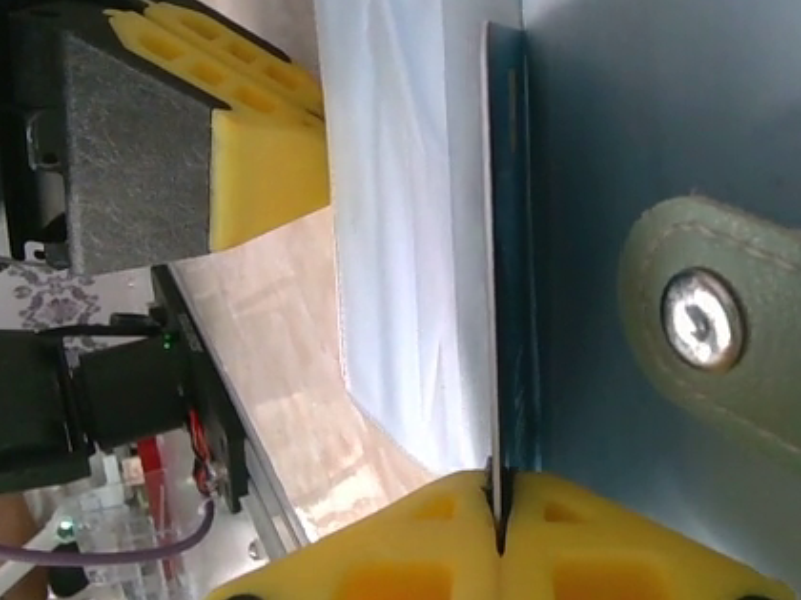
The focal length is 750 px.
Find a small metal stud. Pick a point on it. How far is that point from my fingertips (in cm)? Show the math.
Where the fingertips would meet: at (505, 514), depth ≈ 9.3 cm
Small metal stud: at (700, 313), depth ≈ 8.4 cm
Ahead = object depth − fingertip depth = 8.4 − 9.3 = -0.9 cm
Right of the fingertips ≈ 2.2 cm
Down from the fingertips ≈ -2.6 cm
Straight-line distance = √(ahead² + right² + down²) = √((-0.9)² + 2.2² + (-2.6)²) = 3.5 cm
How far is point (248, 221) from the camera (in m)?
0.175
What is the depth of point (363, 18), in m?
0.141
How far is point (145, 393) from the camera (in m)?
0.452
